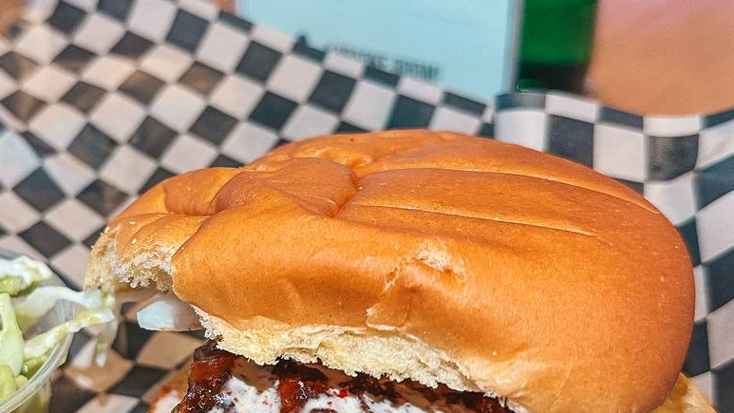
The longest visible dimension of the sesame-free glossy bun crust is 4in.
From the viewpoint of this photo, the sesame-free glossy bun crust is 11in away.
